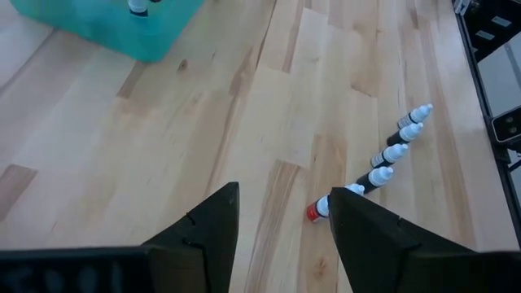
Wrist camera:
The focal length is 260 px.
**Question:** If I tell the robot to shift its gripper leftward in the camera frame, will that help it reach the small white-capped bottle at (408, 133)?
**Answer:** no

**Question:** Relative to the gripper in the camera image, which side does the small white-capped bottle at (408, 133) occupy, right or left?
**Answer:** right

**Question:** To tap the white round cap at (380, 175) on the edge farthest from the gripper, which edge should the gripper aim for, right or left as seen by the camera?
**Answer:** right

